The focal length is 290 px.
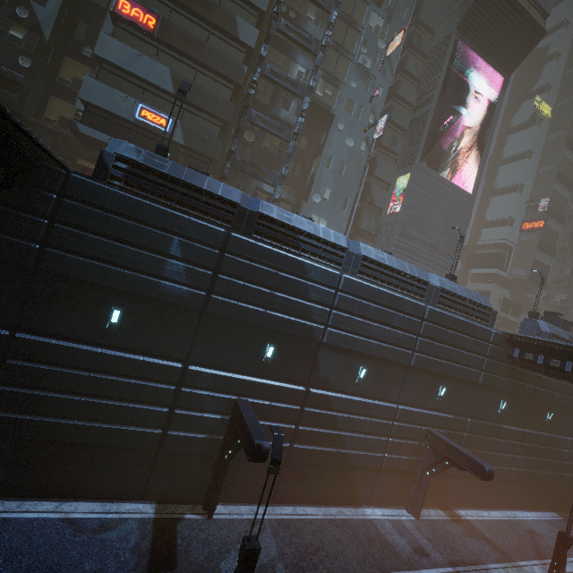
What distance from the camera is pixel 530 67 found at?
5281cm

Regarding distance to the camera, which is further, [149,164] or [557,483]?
[557,483]

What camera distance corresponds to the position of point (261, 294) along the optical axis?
42.8ft

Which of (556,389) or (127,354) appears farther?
(556,389)

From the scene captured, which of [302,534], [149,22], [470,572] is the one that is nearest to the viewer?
[302,534]

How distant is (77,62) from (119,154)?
16.4 meters

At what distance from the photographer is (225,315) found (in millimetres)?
12531

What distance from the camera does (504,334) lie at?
755 inches

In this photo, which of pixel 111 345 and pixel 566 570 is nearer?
pixel 111 345

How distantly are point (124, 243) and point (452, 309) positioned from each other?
18344mm

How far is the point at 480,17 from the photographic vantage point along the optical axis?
29516mm

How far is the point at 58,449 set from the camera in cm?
1088

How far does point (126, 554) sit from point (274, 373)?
7982 mm

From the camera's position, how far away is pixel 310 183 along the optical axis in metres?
28.7

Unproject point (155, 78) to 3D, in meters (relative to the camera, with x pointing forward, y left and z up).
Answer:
(19.44, 8.90, 14.12)

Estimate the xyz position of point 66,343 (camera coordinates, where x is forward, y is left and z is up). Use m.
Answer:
(10.62, 8.15, -2.11)

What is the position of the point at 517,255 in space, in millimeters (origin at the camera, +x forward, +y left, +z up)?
(47750, -38573, 5148)

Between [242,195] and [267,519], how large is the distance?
1494 cm

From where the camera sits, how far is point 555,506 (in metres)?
23.0

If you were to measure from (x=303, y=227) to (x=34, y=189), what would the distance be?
10.5 meters

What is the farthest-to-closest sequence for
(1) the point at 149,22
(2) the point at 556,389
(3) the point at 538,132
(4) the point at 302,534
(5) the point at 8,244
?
(3) the point at 538,132
(2) the point at 556,389
(1) the point at 149,22
(4) the point at 302,534
(5) the point at 8,244

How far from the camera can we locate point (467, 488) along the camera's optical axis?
19.1 m

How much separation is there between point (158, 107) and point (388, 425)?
25.3 meters
